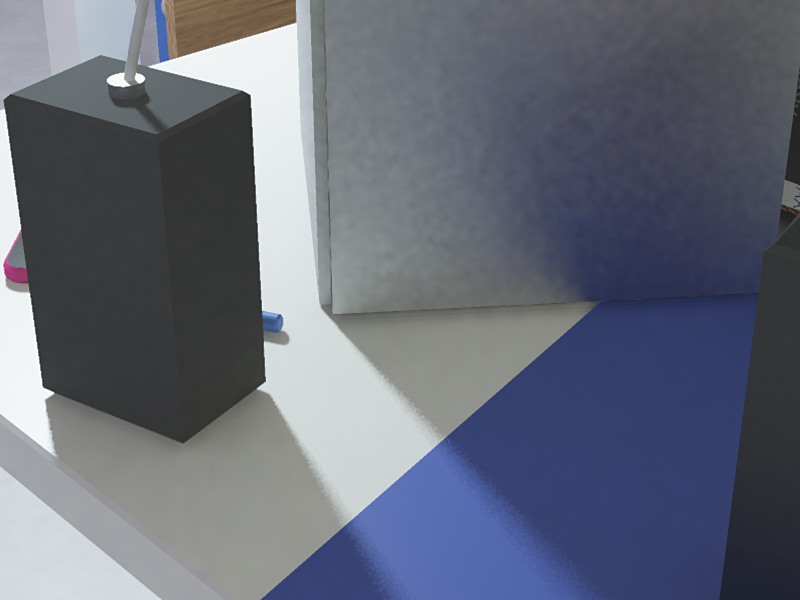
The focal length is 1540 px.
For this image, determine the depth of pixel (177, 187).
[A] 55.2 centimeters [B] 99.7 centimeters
[A] 55.2 centimeters
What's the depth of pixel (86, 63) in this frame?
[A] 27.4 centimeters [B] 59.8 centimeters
[B] 59.8 centimeters
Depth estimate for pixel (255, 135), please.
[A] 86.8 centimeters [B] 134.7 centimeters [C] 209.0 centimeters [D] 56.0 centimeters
[A] 86.8 centimeters
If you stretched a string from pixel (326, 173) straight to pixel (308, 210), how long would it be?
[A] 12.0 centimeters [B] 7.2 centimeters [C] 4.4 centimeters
[A] 12.0 centimeters
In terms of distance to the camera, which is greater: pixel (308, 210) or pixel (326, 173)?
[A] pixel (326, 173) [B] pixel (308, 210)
[B] pixel (308, 210)
